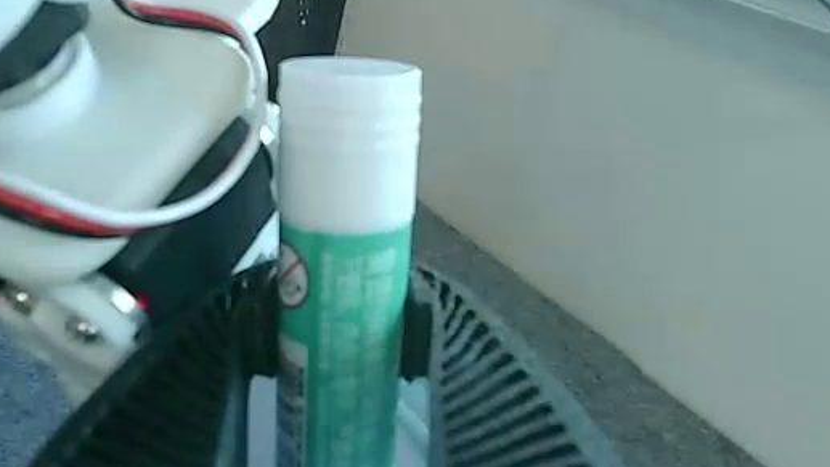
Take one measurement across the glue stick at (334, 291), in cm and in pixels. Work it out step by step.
True span ≈ 2.0 cm
Edge pixels: (278, 291), (405, 292)
Span in the image = √((405 - 278)² + (292 - 291)²) = 127 px
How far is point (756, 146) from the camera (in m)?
0.410
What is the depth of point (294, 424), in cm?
11.5
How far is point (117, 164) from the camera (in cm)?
10.0
